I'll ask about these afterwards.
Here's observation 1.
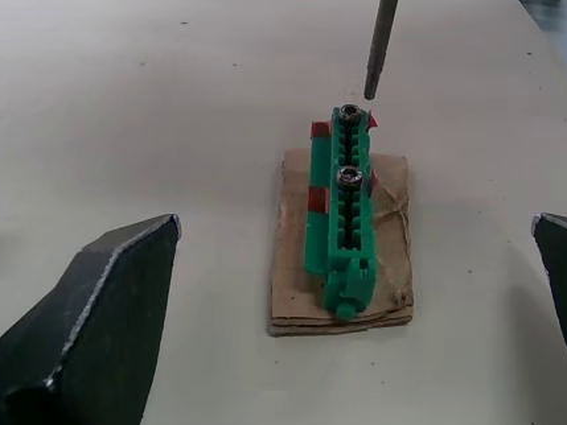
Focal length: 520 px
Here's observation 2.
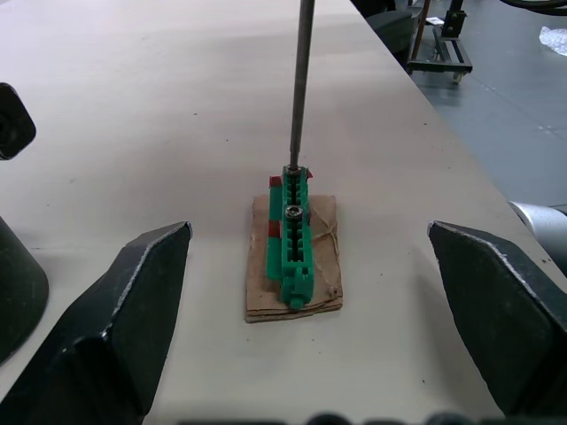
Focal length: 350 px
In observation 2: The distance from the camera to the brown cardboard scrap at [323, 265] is 104 mm.
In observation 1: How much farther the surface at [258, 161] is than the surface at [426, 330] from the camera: 35 mm.
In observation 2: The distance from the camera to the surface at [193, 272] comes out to 109 mm.
